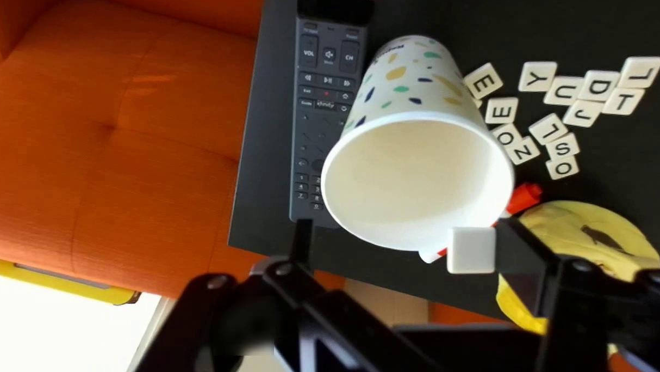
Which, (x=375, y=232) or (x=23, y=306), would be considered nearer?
(x=375, y=232)

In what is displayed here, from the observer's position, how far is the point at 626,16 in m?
0.225

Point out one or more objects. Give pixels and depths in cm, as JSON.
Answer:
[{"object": "dark remote", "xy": [328, 114], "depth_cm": 27.0}, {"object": "small blocks", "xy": [573, 98], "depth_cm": 26.1}, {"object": "cup", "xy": [418, 175], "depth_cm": 24.1}, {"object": "red-and-white marker", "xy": [524, 197], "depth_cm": 31.2}]

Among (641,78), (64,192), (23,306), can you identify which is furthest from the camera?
(23,306)

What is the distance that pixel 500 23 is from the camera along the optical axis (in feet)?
0.779

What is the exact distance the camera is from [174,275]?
581mm

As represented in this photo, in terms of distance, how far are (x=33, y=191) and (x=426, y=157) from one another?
573 mm

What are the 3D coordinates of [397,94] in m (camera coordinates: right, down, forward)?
(0.031, -0.042, 0.181)

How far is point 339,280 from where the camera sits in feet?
1.987

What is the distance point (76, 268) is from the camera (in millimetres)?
581

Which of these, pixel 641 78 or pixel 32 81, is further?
pixel 32 81

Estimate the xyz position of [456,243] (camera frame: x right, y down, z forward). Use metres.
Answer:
(0.049, 0.023, 0.155)

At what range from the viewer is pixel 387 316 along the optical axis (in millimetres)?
733

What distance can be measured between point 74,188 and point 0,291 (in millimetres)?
214

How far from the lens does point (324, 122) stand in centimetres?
27.4

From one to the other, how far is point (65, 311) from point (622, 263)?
2.366ft

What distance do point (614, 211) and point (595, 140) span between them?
0.266ft

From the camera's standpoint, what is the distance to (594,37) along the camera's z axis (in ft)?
0.771
